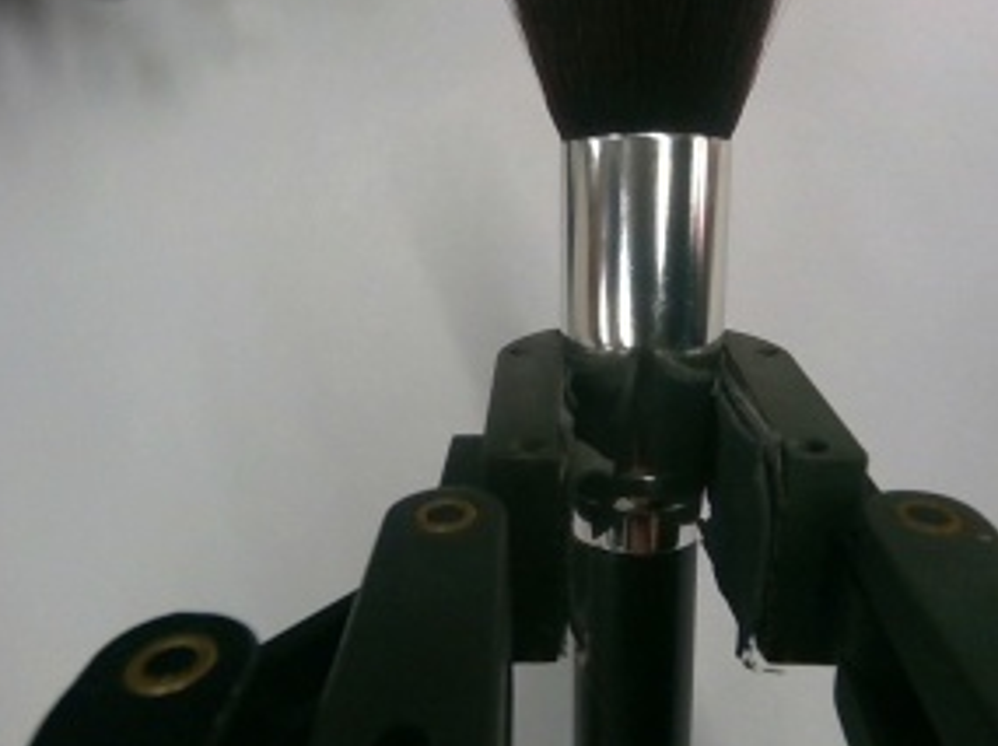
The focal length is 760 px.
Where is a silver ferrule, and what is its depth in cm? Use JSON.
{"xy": [642, 180], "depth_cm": 8.3}
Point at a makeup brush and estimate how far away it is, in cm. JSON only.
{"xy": [646, 15], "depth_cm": 7.9}
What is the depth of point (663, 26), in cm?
7.9
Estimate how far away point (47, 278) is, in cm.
26.2
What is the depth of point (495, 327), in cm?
22.6
